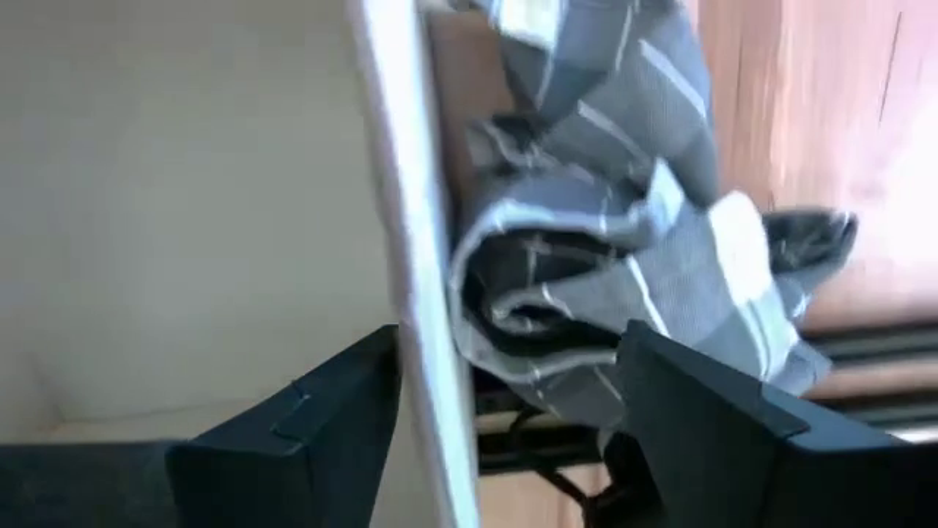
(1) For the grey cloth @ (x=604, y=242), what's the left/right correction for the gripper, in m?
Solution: right: 0.039
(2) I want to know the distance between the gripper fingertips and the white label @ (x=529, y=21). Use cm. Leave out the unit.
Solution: 15.9
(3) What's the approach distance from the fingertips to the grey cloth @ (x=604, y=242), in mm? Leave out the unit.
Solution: 69
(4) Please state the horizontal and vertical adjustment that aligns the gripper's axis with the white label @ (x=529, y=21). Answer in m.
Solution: right: 0.016, up: 0.083
